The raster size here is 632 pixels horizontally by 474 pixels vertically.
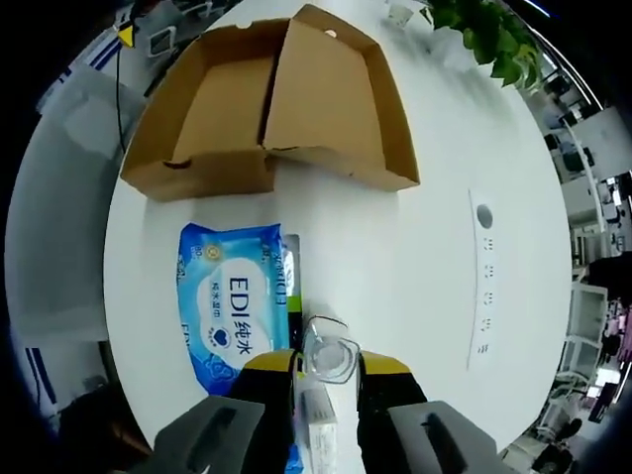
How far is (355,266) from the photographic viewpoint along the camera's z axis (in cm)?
22.3

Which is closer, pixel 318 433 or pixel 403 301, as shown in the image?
pixel 318 433

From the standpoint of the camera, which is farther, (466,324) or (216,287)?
(466,324)

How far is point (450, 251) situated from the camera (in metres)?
0.237

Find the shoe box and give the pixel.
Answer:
(271, 103)

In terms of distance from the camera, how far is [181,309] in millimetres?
174

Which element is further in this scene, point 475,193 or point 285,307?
point 475,193

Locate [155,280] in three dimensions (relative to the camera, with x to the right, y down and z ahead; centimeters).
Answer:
(-20.2, 4.8, 20.1)

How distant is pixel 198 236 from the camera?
177mm

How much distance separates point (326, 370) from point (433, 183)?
265mm

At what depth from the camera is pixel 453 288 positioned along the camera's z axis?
0.752 ft

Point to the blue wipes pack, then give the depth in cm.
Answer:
(235, 309), 17.3 cm

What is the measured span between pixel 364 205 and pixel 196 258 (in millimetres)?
188

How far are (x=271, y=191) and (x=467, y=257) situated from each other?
0.271 m

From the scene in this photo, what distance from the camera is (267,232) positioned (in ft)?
0.613

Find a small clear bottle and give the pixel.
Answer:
(329, 356)

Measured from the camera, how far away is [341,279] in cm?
22.0

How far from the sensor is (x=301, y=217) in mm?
227

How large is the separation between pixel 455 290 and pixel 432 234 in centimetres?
8.3

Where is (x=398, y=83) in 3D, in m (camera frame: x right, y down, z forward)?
(0.143, -0.281, 0.283)

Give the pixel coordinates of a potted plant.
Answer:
(489, 39)

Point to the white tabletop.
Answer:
(435, 247)
